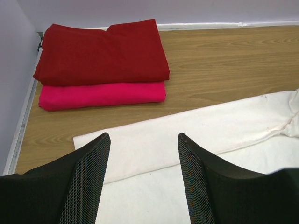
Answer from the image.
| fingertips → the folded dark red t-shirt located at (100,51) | 12.9 inches |
